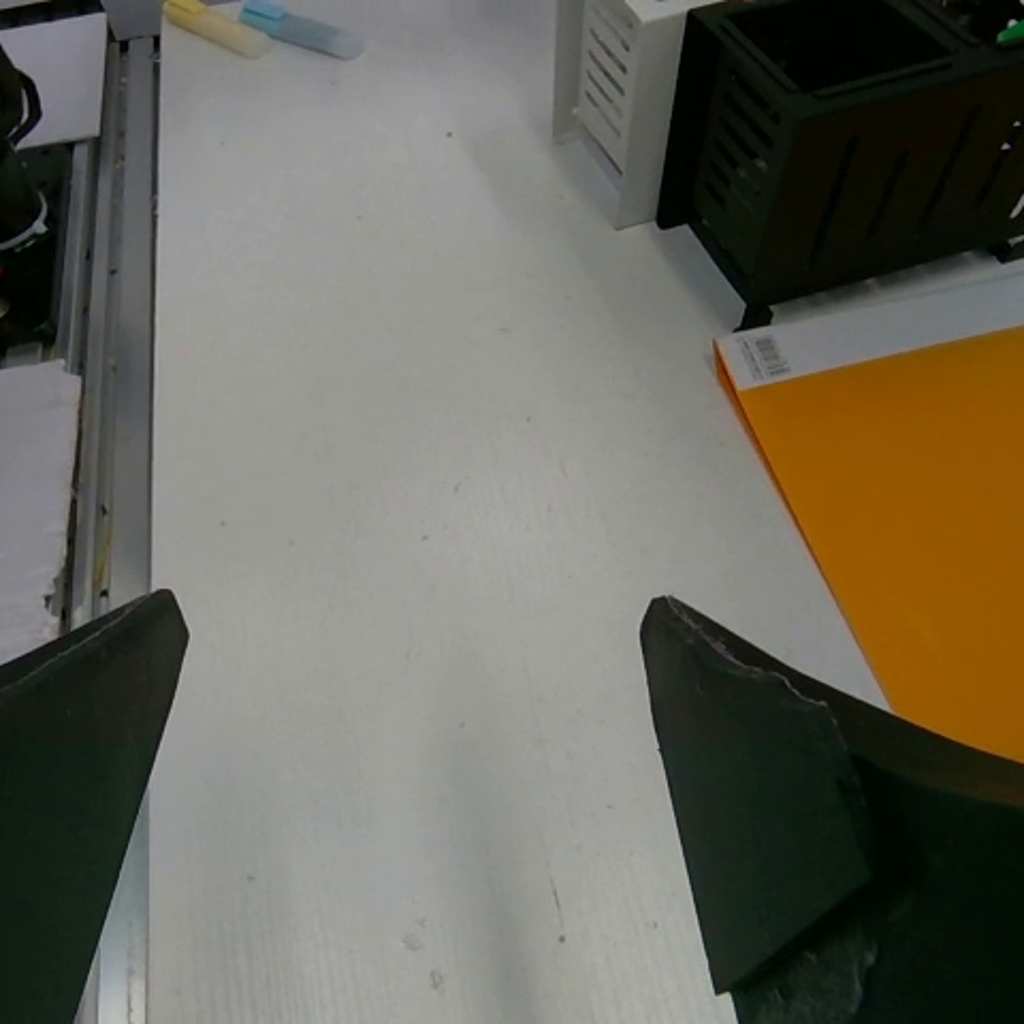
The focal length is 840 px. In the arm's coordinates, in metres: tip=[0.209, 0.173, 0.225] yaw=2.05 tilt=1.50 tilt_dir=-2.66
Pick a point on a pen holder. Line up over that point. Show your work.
Pen holder: pixel (856, 139)
Where the gripper would land: (452, 879)
Gap right in the image ≈ 0.188 m
Gap up in the image ≈ 0.289 m
Image right, in the arm's axes = (cos(yaw), sin(yaw)) = (cos(2.05), sin(2.05)) = (-0.461, 0.887)
Image up, in the arm's axes = (-sin(yaw), cos(yaw)) = (-0.887, -0.461)
Move = gap right × image right + gap up × image up = 0.188 × (-0.461, 0.887) + 0.289 × (-0.887, -0.461) = (-0.343, 0.034) m
Goal = tip + move = (0.209, 0.173) + (-0.343, 0.034) = (-0.134, 0.207) m
Distance to move = √((-0.343)² + 0.034²) = 0.345 m
Lined up already (within 0.02 m)? 0.345 ≥ 0.02, so no
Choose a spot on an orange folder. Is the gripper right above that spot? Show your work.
Orange folder: pixel (950, 470)
Where the gripper would land: (452, 879)
Gap right in the image ≈ 0.241 m
Gap up in the image ≈ 0.179 m
Image right, in the arm's axes = (cos(yaw), sin(yaw)) = (cos(2.05), sin(2.05)) = (-0.461, 0.887)
Image up, in the arm's axes = (-sin(yaw), cos(yaw)) = (-0.887, -0.461)
Move = gap right × image right + gap up × image up = 0.241 × (-0.461, 0.887) + 0.179 × (-0.887, -0.461) = (-0.270, 0.131) m
Goal = tip + move = (0.209, 0.173) + (-0.270, 0.131) = (-0.061, 0.304) m
Distance to move = √((-0.270)² + 0.131²) = 0.300 m
Lined up (within 0.02 m)? 0.300 ≥ 0.02, so no
